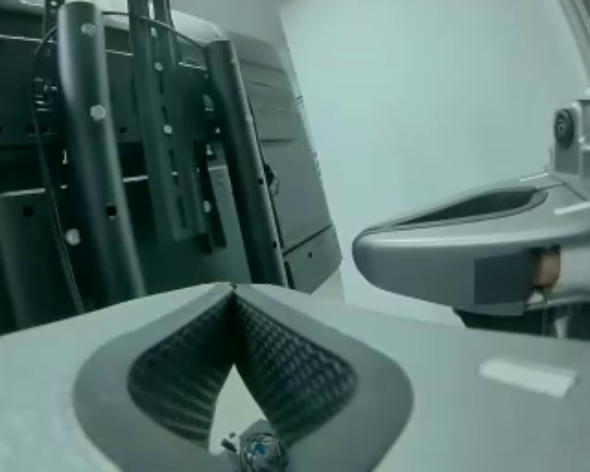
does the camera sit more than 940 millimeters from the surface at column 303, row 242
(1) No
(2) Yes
(1) No
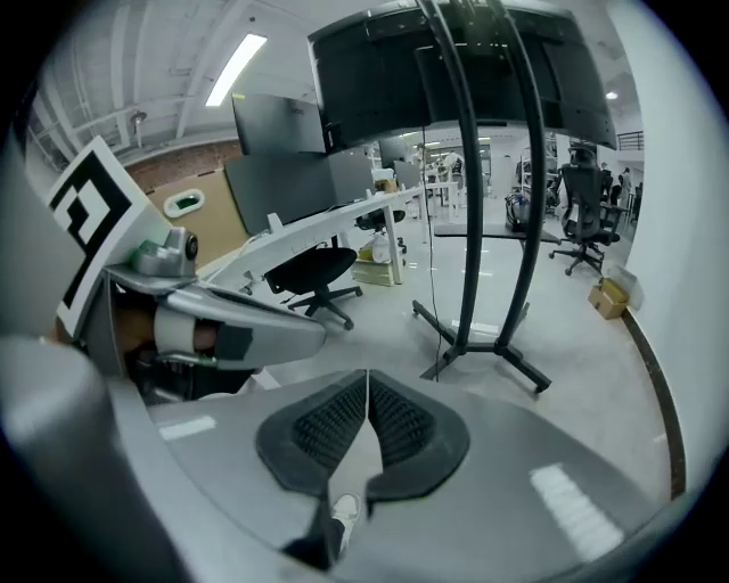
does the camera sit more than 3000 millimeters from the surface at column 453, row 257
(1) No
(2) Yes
(1) No
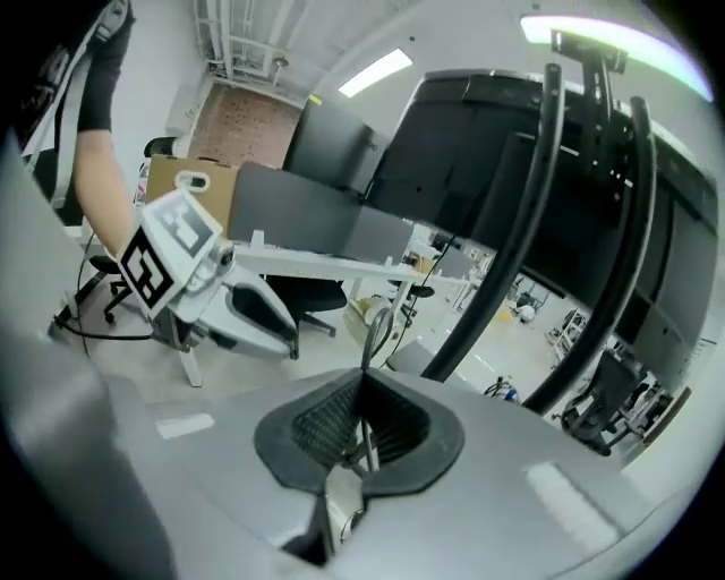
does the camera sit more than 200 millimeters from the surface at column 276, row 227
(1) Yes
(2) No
(1) Yes
